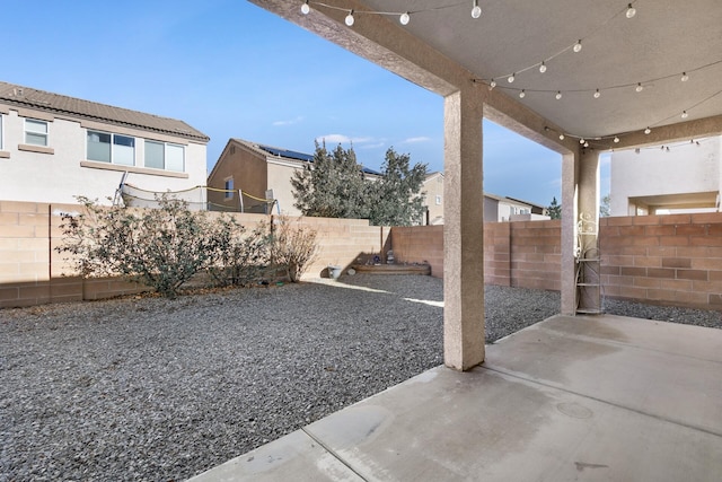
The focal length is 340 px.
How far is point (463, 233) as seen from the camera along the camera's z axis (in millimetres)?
2930

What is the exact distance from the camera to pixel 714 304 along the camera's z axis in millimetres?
5035

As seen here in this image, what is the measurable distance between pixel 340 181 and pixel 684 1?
37.4 feet

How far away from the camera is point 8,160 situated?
9.99m

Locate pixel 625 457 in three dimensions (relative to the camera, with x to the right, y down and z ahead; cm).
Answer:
(138, 113, 176)

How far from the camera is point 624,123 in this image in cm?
429

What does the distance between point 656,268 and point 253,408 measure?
645 centimetres

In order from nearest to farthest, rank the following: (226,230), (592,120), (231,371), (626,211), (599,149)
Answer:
1. (231,371)
2. (592,120)
3. (599,149)
4. (226,230)
5. (626,211)

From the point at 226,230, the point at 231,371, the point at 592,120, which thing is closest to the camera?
the point at 231,371

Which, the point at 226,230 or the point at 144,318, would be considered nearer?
the point at 144,318

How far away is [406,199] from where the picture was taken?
50.2 feet

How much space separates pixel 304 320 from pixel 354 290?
8.55ft

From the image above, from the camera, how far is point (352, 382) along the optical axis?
2766 millimetres

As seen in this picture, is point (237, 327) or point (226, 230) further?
point (226, 230)

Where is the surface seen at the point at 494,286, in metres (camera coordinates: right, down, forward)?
(3.03, 1.02, 7.63)

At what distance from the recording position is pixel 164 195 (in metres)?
6.49

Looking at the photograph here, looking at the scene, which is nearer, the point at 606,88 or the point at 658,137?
the point at 606,88

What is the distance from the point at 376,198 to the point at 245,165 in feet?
21.7

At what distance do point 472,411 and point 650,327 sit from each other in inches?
138

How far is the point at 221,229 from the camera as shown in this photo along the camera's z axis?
7020 millimetres

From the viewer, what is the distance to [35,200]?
33.8 ft

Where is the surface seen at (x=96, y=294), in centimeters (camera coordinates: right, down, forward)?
(-452, 91, 576)

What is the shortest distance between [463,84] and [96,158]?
1326cm
